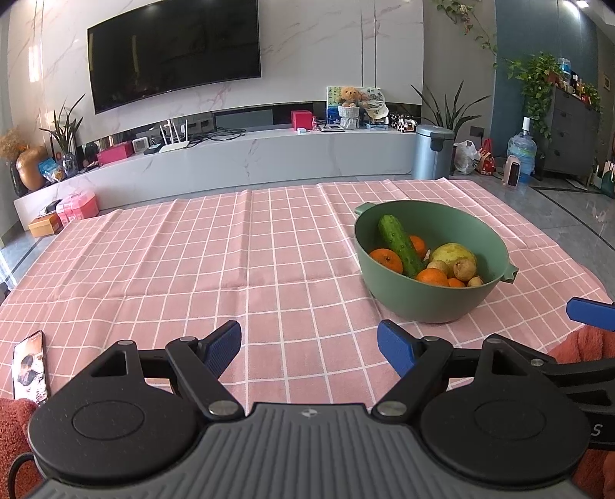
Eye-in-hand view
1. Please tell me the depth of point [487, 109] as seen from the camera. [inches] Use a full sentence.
Measured from the camera, point [487, 109] is 73.5 inches away.
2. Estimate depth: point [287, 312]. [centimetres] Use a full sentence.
Measured from the camera, point [287, 312] is 33.3 centimetres away.
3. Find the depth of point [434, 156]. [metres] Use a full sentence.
The camera sees point [434, 156] at a depth of 1.485 metres.
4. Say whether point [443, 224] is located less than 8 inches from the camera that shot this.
No.
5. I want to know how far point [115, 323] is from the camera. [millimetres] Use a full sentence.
From the lens, point [115, 323] is about 311 millimetres away.
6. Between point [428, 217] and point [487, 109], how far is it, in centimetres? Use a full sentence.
The distance of point [487, 109] from point [428, 217] is about 233.9 centimetres.
